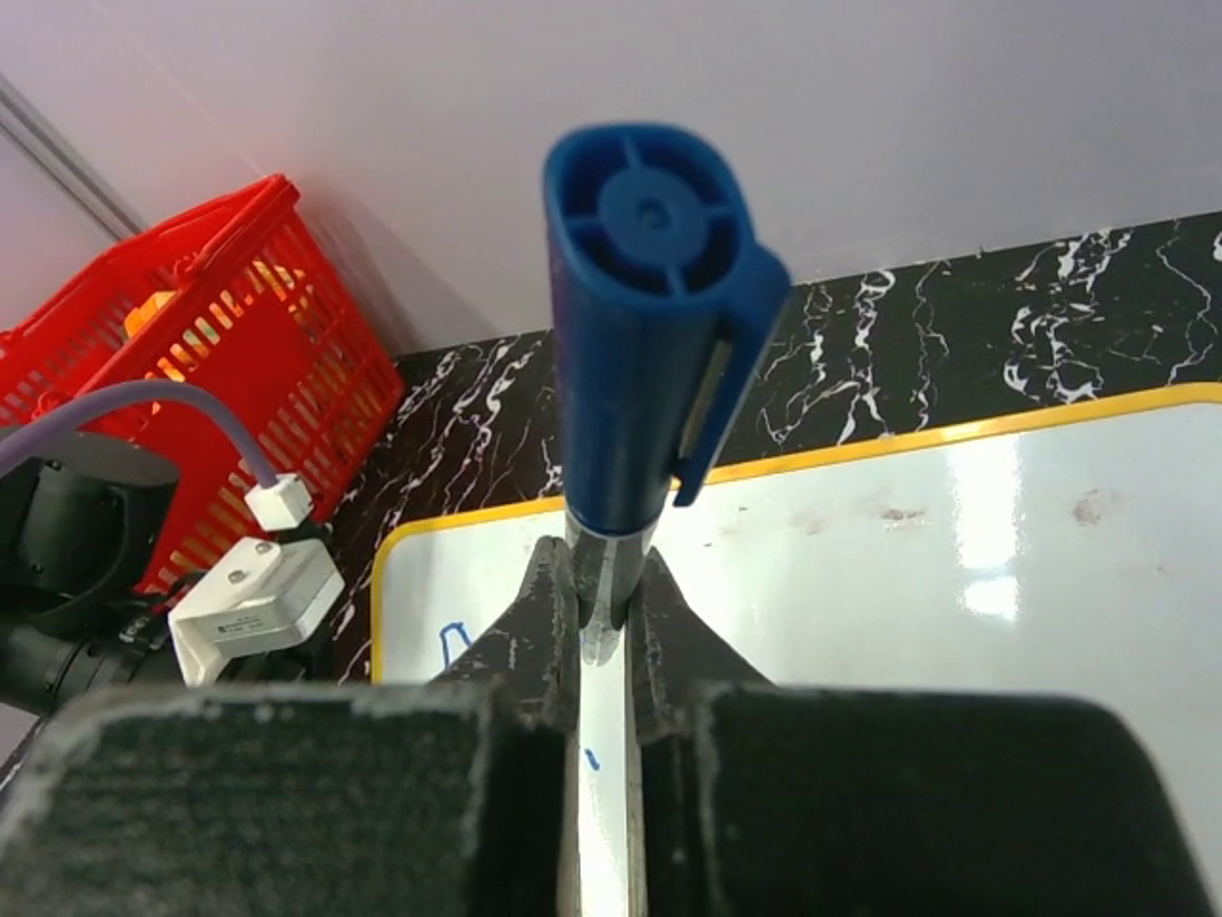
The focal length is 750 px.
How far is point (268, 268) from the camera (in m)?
0.65
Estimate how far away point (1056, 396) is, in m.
0.44
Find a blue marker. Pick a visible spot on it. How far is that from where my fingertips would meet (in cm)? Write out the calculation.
Where the fingertips would meet: at (609, 564), depth ≈ 14.9 cm
Blue marker: at (669, 295), depth ≈ 4.9 cm
Ahead = object depth - fingertip depth = 4.9 - 14.9 = -10.0 cm
Right of the fingertips ≈ 0.5 cm
Down from the fingertips ≈ -3.1 cm
Straight-line distance = sqrt(ahead^2 + right^2 + down^2) = sqrt((-10.0)^2 + 0.5^2 + (-3.1)^2) = 10.5 cm
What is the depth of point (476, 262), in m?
0.72
